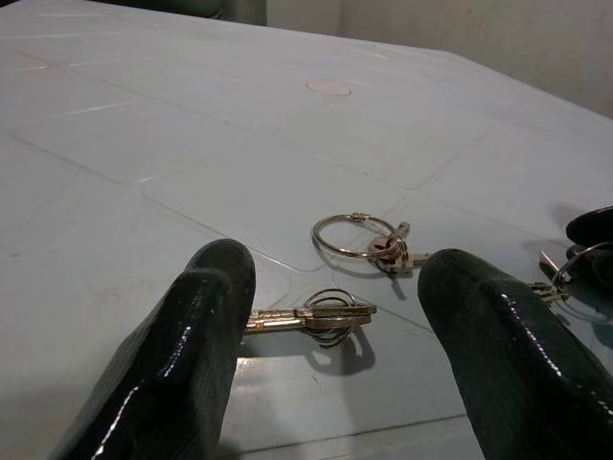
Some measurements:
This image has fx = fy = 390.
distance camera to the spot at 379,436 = 114 mm.
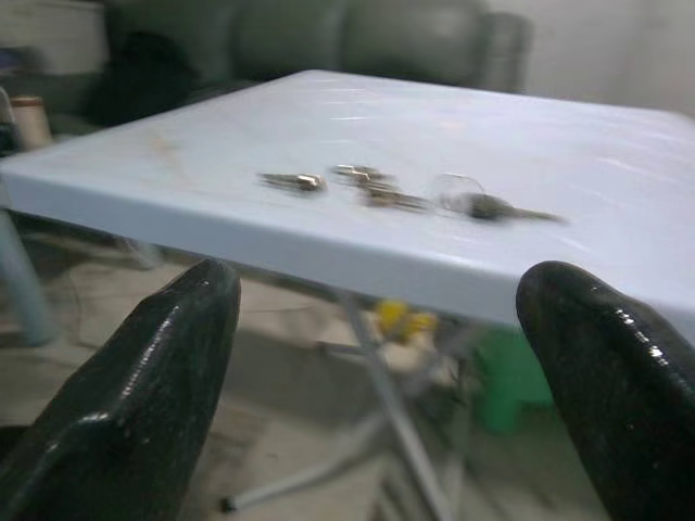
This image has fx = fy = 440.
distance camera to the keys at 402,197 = 374 mm.
